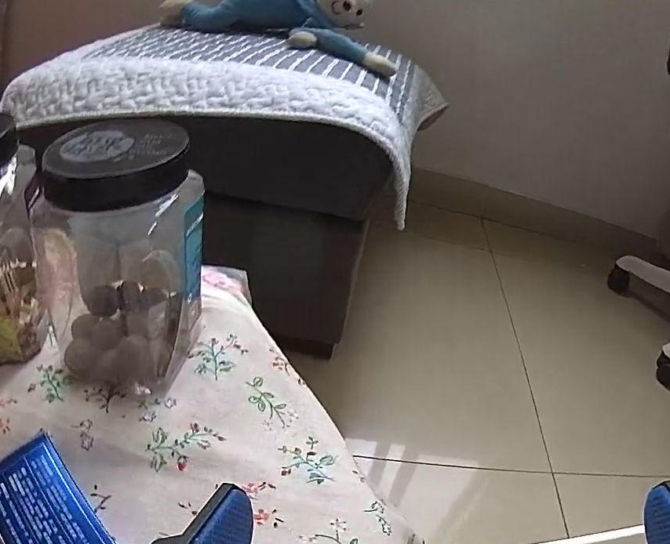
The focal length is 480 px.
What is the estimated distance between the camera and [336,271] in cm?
60.7

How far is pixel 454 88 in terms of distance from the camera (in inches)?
40.95

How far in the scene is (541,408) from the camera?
696 millimetres

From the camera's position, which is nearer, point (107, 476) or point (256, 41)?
point (107, 476)

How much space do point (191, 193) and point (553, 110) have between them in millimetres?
1009

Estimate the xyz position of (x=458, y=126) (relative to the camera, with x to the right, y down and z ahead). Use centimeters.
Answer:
(27.5, -35.2, 109.2)

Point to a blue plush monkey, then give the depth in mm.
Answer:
(287, 7), 733 mm

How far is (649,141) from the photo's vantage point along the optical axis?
3.353 ft

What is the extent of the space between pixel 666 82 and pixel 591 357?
73.2 centimetres

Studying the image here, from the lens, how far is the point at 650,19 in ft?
2.792

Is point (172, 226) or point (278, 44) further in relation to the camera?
point (278, 44)

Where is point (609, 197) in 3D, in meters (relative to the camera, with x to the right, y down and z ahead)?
(0.709, -0.223, 1.133)

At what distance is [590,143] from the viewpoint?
1.059 meters

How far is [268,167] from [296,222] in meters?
0.078

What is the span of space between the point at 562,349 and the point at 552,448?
0.252 meters

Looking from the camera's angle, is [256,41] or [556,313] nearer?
[256,41]

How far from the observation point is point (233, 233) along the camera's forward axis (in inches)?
23.40

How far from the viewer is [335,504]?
10.45 inches
